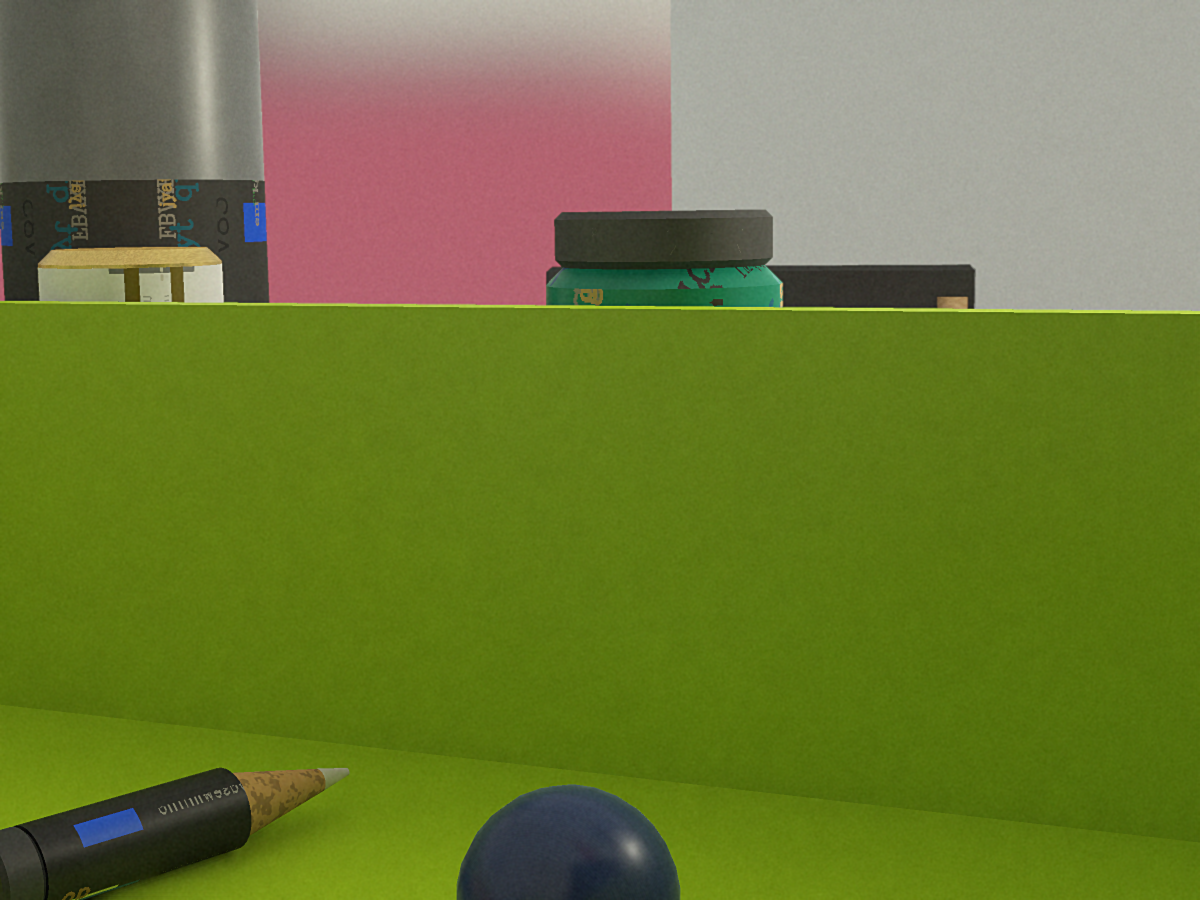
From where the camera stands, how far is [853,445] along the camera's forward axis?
403mm

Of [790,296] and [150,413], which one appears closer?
[150,413]

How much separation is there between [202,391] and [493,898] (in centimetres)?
21.6

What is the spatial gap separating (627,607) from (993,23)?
4.305m

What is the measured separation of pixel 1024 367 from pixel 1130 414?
2.5 centimetres

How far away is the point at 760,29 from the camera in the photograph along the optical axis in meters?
5.325

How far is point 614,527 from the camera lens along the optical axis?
428 millimetres

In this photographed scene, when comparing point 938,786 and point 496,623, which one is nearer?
point 938,786

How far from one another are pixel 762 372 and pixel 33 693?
9.43 inches

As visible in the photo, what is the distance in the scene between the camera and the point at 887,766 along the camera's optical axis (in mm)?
410

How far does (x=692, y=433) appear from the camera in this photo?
417 millimetres

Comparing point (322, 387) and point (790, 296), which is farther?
point (790, 296)

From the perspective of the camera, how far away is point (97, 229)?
553 mm

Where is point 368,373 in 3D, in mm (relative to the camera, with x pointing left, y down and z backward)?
(60, -20, -448)

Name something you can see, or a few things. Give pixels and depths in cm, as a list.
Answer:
- marker (148, 831): 36.4 cm

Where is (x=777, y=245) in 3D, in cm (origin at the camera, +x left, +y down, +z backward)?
(-54.5, -62.7, -533.9)

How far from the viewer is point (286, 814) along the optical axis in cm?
41.2

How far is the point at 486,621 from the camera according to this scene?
1.459ft
